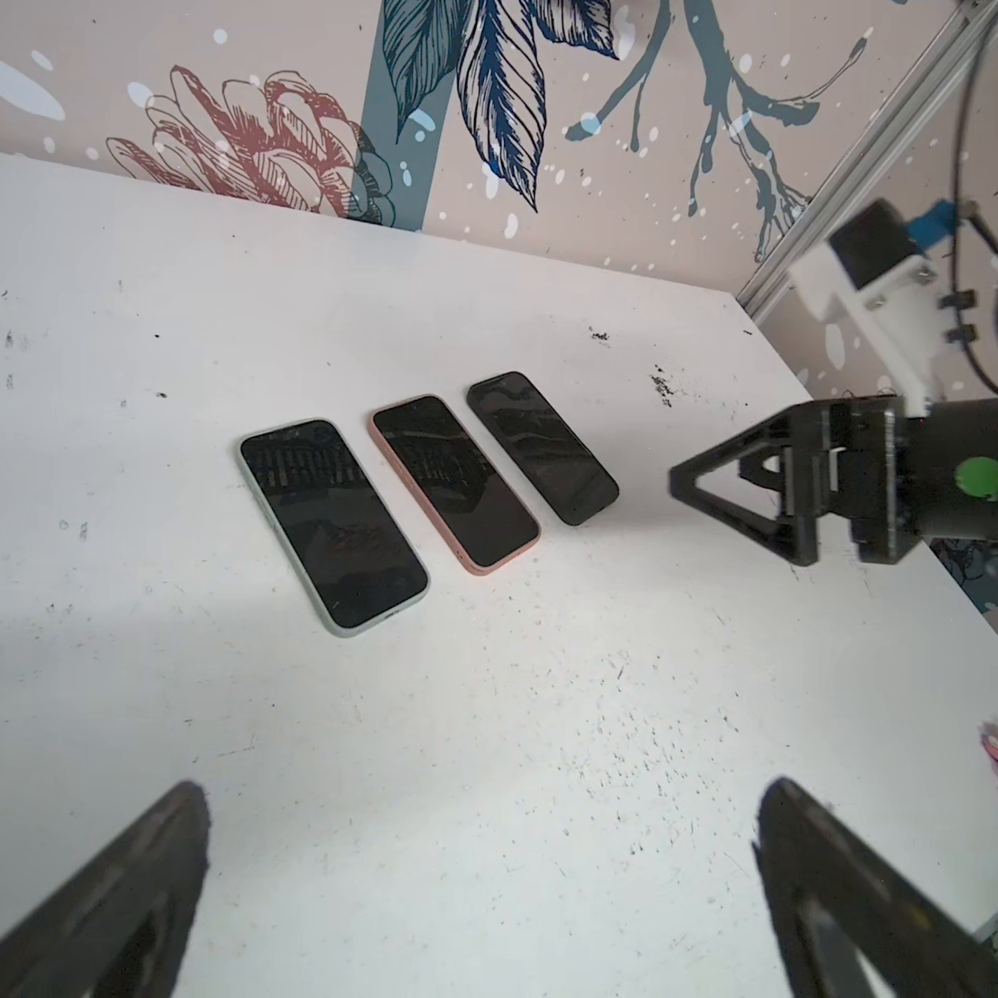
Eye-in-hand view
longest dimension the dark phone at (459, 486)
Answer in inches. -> 5.8 inches.
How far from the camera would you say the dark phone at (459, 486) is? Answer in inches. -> 16.8 inches.
